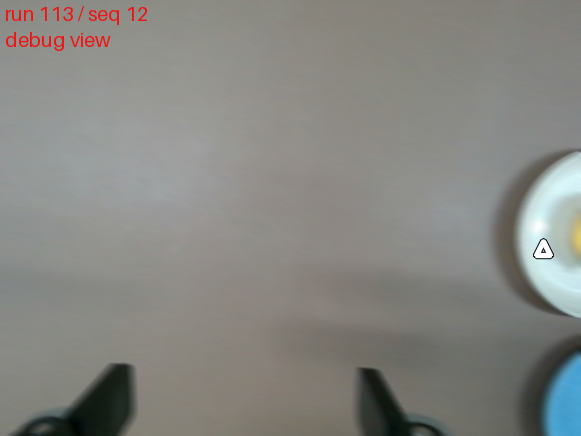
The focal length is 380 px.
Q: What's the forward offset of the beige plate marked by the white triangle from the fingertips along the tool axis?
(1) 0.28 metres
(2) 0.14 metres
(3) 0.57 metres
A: 1
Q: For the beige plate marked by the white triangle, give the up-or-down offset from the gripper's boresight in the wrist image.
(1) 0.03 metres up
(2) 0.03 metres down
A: 1
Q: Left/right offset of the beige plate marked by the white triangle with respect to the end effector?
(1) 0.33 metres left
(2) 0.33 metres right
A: 2
